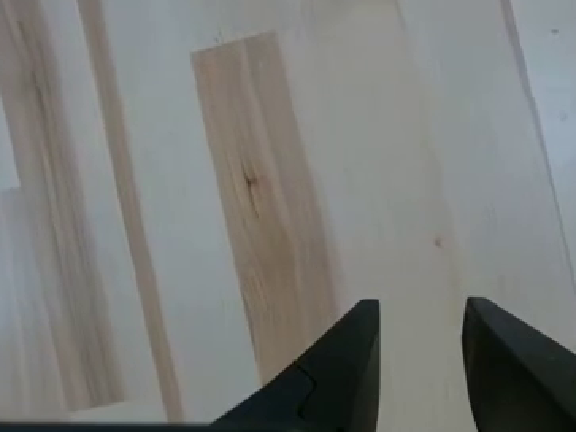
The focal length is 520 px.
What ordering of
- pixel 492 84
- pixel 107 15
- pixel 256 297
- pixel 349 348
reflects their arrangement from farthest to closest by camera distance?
pixel 107 15 > pixel 256 297 > pixel 492 84 > pixel 349 348

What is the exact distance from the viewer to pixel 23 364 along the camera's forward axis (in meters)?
0.25

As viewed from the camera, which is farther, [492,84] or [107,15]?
[107,15]

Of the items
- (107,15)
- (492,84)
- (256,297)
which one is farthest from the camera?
(107,15)

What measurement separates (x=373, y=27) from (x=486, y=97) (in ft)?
0.18

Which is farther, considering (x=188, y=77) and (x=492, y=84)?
(x=188, y=77)

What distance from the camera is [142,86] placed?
0.24m

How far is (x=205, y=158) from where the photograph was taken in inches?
8.97

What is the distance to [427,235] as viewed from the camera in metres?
0.20

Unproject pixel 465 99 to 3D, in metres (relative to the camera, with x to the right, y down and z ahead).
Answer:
(0.072, -0.047, 0.201)

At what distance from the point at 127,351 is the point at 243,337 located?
5.2 centimetres

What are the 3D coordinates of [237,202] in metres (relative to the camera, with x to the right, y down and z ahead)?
(-0.020, -0.005, 0.224)

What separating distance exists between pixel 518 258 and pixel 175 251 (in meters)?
0.14

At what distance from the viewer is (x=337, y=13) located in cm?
21.6

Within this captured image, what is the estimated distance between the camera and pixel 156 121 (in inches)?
9.21

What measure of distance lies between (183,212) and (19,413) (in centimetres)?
11.6

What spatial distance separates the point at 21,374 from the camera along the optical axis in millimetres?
246

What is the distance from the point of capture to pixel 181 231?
0.23m

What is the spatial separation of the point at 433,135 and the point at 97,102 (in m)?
0.14

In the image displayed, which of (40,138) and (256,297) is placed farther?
(40,138)

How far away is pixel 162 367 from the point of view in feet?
0.76

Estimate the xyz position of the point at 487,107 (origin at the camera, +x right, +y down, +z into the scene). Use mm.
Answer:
(80, -44, 199)

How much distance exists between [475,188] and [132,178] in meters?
0.14
